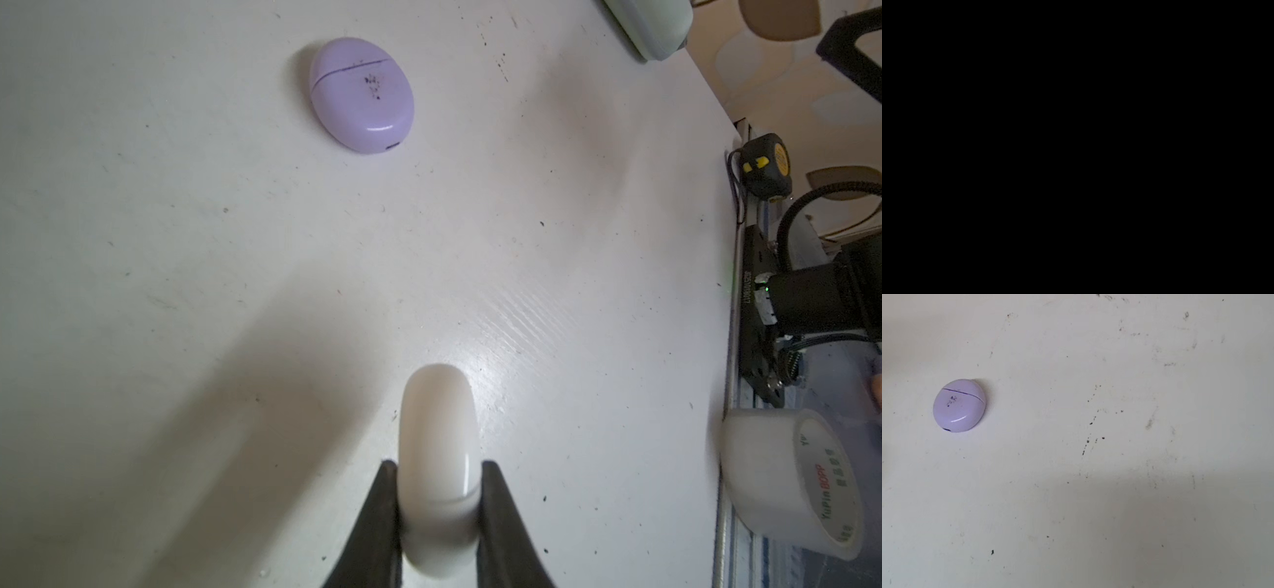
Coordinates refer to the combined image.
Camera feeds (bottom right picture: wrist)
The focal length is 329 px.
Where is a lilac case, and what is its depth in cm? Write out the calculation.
Position in the image: (959, 405)
Opposite edges: (933, 405), (987, 405)
Span in pixels = 987 - 933 = 54 px
Actual span ~ 5.0 cm
Distance from the camera = focal length * actual span / span in pixels = 329 * 5.0 / 54 = 30.5 cm
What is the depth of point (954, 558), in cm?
25.3
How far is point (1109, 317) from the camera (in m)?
0.324
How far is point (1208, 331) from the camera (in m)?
0.289
